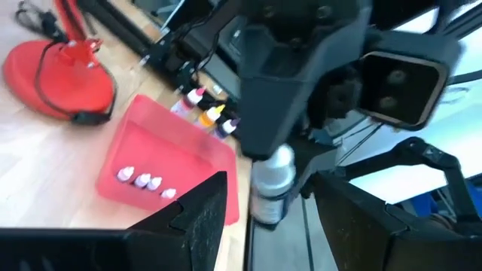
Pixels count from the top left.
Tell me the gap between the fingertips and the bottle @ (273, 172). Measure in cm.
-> 1.4cm.
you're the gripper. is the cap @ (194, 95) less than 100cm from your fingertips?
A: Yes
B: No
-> A: Yes
